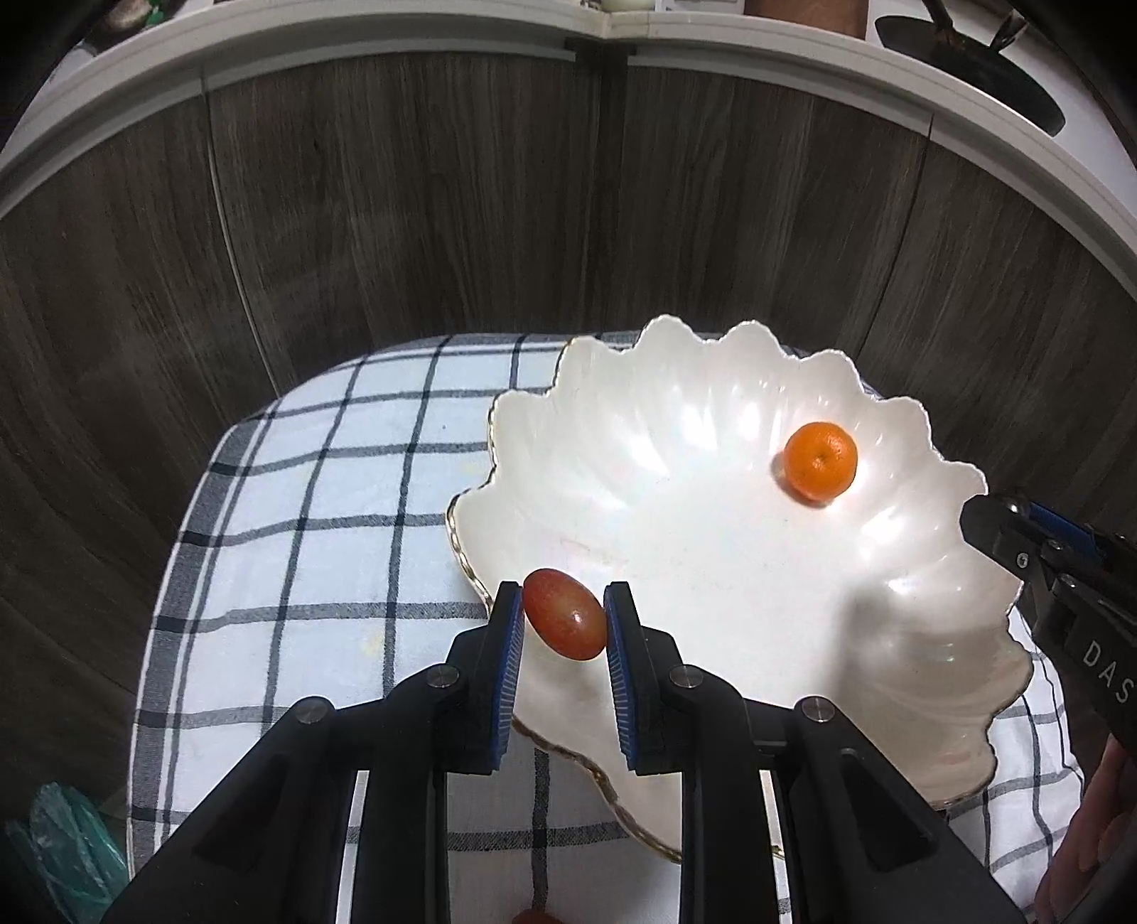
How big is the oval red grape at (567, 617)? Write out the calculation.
True span ≈ 2.8 cm
Edge pixels: (527, 577), (601, 651)
Apparent span = sqrt((601 - 527)^2 + (651 - 577)^2) = 105 px
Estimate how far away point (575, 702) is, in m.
0.131
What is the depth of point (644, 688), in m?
0.072
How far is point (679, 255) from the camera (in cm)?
46.7
